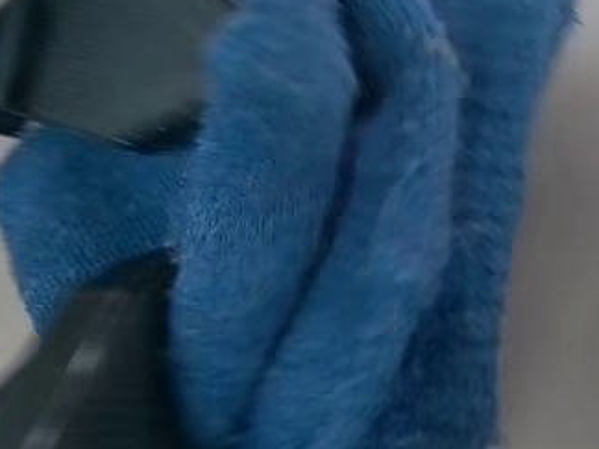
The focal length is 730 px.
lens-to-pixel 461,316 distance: 89 millimeters
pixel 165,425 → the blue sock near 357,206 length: 31 millimeters
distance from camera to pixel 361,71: 86 millimeters
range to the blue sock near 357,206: 82 millimeters
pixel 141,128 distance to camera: 104 millimeters
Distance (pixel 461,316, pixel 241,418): 29 millimeters
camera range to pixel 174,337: 80 millimeters
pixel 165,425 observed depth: 81 millimeters
